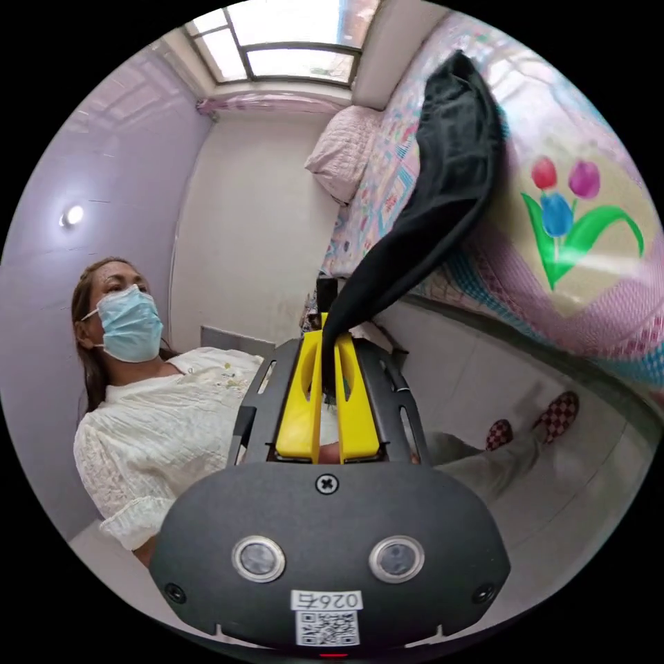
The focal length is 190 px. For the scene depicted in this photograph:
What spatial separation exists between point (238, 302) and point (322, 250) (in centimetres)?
158.3

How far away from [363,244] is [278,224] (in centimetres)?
195.4

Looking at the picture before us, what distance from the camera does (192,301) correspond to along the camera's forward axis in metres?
2.923

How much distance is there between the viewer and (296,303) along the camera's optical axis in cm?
298.4

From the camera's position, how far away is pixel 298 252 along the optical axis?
2.660 meters

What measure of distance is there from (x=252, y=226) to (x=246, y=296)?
1.091 meters

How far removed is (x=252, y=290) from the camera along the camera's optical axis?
2876mm

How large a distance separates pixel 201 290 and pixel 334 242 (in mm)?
2356

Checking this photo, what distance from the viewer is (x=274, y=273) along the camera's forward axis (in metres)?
2.782

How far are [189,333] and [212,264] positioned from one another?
144.6 centimetres

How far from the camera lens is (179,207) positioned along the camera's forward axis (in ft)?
7.307

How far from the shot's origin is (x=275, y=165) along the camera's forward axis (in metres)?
2.100

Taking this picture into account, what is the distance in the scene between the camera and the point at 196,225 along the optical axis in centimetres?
240.8

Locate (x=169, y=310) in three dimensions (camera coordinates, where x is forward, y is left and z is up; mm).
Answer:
(2990, 3205, 534)

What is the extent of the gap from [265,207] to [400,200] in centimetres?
248.7

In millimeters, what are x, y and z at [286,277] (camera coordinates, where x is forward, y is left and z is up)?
(2807, 716, 922)

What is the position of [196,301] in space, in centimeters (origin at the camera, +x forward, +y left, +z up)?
(292.7, 243.5, 65.7)

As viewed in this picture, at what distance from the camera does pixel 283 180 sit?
2.213 meters
